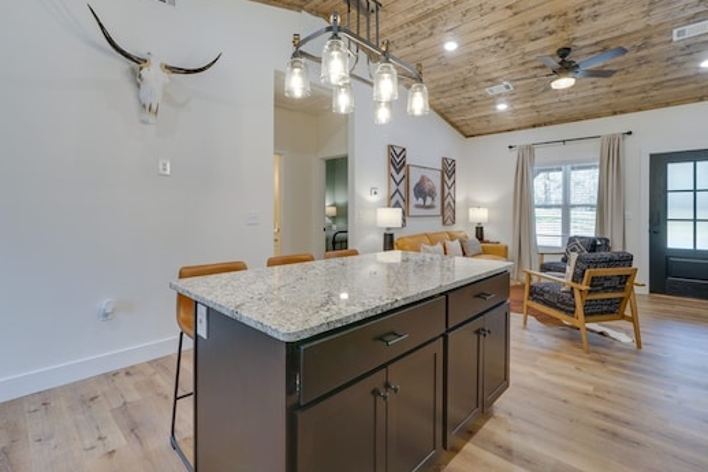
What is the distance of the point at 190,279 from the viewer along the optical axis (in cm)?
167

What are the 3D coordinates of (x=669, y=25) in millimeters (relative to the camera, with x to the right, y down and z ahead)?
(3170, -2129, 3542)

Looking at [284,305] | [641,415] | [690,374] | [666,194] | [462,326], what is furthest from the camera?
[666,194]

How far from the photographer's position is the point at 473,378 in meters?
1.93

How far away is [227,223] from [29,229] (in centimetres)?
141

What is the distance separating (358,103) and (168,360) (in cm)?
371

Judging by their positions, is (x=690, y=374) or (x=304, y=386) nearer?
(x=304, y=386)

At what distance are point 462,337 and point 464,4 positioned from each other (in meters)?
3.40

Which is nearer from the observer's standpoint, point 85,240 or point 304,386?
point 304,386

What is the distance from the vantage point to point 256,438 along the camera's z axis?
1.13 meters

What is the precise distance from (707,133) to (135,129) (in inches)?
268

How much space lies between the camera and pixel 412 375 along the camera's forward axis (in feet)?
4.85

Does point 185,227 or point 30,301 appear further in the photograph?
point 185,227

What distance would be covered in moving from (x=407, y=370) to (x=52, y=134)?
2801mm

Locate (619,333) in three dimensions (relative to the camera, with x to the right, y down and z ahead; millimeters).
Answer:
(2663, 963, 3686)

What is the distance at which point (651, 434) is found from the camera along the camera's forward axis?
2068mm

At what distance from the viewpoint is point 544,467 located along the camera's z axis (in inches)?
71.6

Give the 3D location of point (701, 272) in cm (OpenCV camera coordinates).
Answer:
(469, 48, 493)

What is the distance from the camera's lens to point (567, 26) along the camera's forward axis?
3706 millimetres

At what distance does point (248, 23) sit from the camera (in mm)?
3378

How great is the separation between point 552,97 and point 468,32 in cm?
208

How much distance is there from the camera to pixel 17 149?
7.50ft

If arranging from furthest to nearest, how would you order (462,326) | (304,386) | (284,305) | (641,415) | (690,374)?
(690,374), (641,415), (462,326), (284,305), (304,386)
